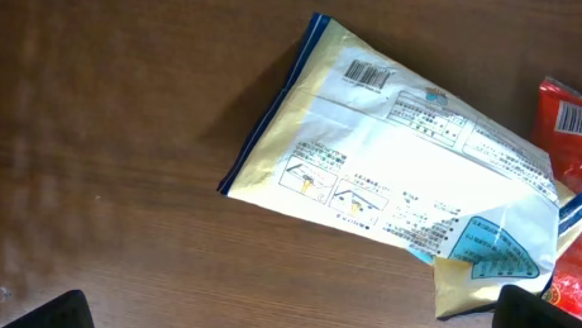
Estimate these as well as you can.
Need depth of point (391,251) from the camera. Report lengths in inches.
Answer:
~11.5 in.
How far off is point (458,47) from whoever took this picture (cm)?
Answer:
~28.0 cm.
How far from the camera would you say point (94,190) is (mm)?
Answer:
~301 mm.
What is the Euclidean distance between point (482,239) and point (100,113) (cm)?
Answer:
~26.7 cm.
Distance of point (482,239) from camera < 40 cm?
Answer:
Yes.
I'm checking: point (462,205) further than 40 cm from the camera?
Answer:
No.
